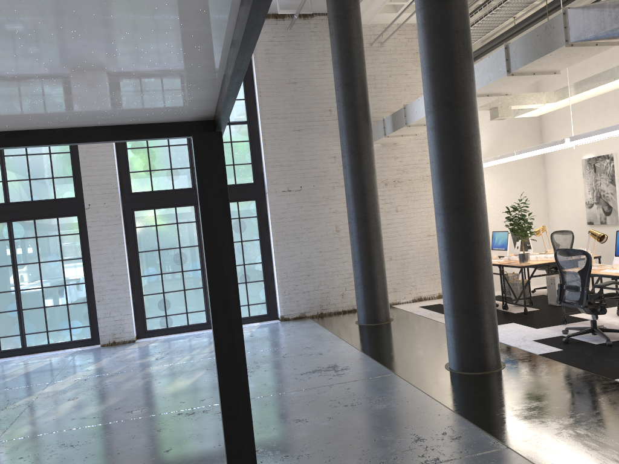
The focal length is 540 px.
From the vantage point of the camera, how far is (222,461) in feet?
12.8

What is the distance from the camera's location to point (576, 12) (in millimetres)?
4589

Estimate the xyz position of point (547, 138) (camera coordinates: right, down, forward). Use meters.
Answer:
(4.66, -1.99, 10.51)

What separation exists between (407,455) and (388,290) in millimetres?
6321

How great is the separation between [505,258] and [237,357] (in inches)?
269

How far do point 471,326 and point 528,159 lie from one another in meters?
6.37

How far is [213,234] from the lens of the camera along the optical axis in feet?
9.34

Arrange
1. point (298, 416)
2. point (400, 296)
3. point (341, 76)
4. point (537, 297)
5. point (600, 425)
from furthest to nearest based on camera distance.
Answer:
point (400, 296)
point (537, 297)
point (341, 76)
point (298, 416)
point (600, 425)

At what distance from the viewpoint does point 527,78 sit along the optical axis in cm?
584

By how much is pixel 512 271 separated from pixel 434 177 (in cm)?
582

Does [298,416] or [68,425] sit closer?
[298,416]

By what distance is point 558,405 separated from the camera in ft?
14.2

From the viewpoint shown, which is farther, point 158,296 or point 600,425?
point 158,296

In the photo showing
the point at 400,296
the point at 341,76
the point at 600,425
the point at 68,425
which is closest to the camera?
the point at 600,425

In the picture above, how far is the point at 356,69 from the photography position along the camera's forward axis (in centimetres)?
830

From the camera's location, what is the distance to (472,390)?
4884mm

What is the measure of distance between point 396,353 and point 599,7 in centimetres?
410

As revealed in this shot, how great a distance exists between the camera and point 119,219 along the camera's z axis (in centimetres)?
887

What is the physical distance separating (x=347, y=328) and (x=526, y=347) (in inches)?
113

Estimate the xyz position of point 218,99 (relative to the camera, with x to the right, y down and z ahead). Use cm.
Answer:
(-42, -65, 250)

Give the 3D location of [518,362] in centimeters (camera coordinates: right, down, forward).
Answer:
(219, 128, 562)

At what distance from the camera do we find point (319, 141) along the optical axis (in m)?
9.64

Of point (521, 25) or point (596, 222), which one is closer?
point (521, 25)
